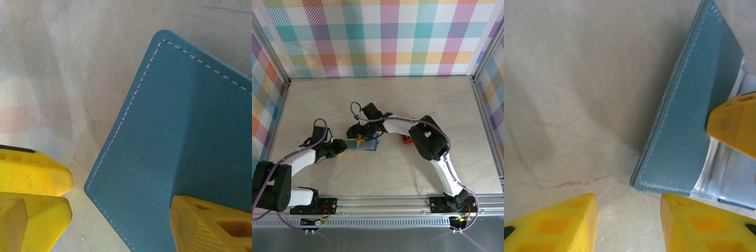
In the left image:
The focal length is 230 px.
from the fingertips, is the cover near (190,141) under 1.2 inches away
No
